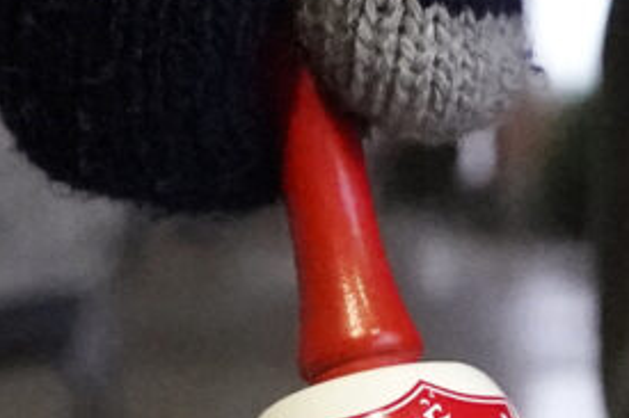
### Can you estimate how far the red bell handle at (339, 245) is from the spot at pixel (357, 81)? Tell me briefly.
Best guess: 0.023 metres.

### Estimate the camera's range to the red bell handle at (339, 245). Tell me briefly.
About 0.292 metres.

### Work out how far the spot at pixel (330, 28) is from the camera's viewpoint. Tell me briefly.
Approximately 0.279 metres.

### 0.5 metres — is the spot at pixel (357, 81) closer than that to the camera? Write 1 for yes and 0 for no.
1

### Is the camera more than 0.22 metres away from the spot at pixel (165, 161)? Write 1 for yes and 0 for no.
1

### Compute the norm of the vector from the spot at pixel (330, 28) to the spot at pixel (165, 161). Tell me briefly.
Best guess: 0.028 metres.

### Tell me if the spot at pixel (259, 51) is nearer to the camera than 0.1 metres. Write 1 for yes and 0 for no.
0

